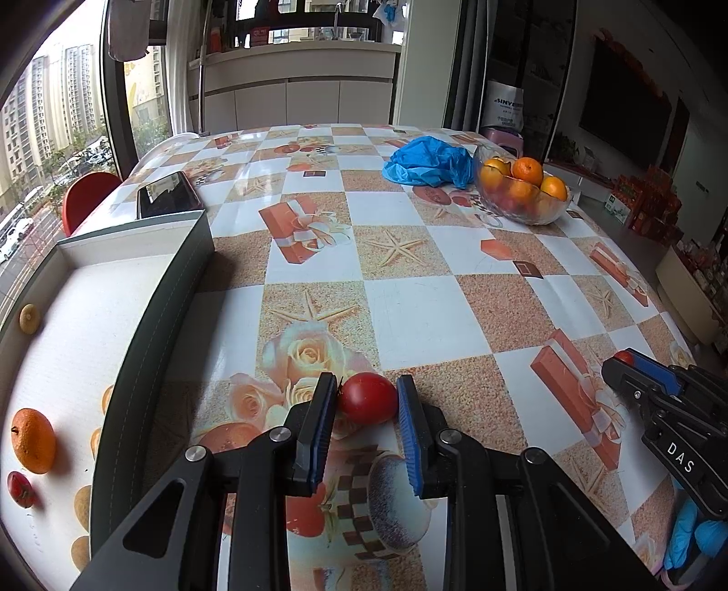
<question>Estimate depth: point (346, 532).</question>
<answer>3.4 in from the camera.</answer>
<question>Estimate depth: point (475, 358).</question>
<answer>5.7 in from the camera.</answer>
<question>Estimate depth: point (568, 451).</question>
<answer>4.2 in from the camera.</answer>
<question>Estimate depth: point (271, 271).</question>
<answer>7.1 in from the camera.</answer>
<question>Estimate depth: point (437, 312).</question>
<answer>6.6 in from the camera.</answer>
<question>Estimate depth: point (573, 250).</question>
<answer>9.6 in from the camera.</answer>
